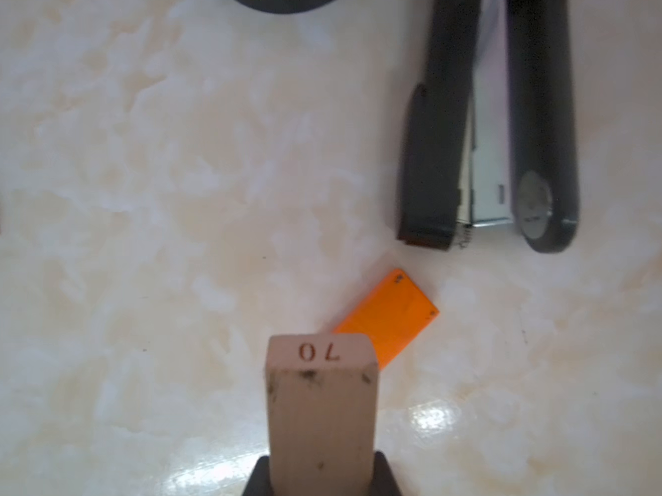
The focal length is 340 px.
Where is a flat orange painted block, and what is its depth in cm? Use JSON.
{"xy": [397, 311], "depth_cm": 16.4}
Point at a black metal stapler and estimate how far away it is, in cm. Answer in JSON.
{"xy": [492, 139], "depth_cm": 14.5}
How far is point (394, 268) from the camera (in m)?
0.175
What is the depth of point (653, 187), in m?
0.164
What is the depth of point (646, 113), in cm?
16.1
